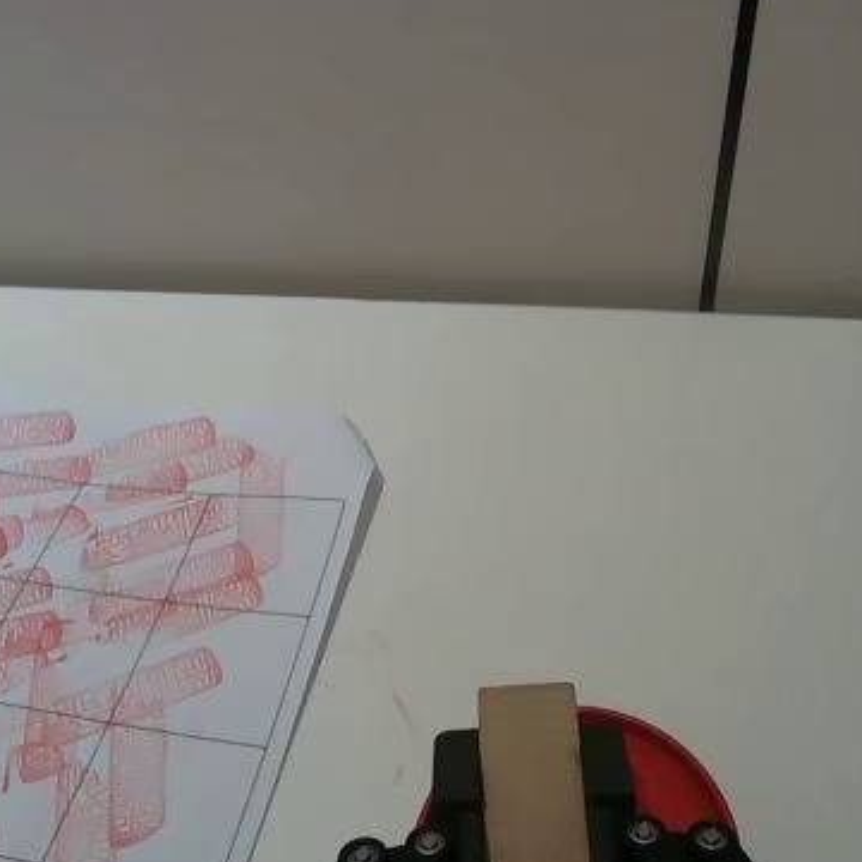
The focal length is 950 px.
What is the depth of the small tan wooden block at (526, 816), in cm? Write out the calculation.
True size ≈ 1.7 cm
Edge pixels: (483, 819), (584, 814)
Size in the image = √((584 - 483)² + (819 - 814)²) = 101 px
Distance = focal length · true size / size in the image = 950 · 1.7 / 101 = 16.0 cm
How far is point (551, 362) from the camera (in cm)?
27.6
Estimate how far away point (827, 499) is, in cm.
24.6
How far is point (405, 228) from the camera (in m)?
0.282
